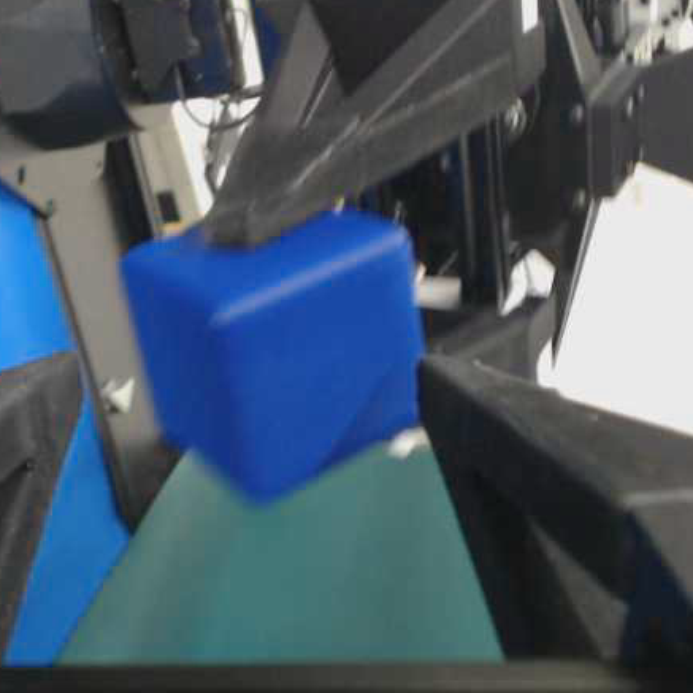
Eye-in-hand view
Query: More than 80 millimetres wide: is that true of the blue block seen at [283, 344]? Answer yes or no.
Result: no
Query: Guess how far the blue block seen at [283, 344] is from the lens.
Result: The blue block seen at [283, 344] appears at a camera distance of 166 millimetres.
